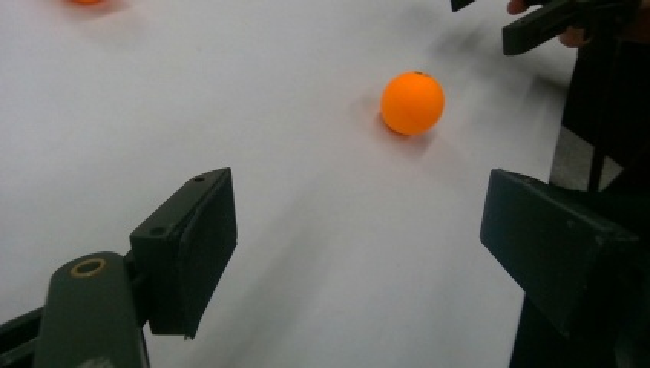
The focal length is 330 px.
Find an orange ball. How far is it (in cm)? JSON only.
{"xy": [414, 95], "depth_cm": 19.9}
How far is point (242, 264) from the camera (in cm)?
15.2
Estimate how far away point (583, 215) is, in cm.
7.0
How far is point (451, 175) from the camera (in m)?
0.220
